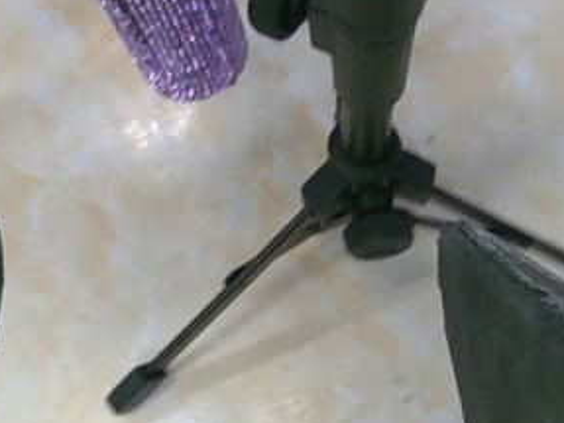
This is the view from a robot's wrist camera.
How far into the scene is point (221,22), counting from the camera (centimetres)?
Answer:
about 24.4 cm
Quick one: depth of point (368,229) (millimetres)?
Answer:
about 264 mm
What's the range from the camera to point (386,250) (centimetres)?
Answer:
about 27.2 cm
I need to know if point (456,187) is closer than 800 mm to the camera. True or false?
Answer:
true
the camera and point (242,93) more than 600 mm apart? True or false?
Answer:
false
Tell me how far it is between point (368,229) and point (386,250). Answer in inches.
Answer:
about 0.5 in
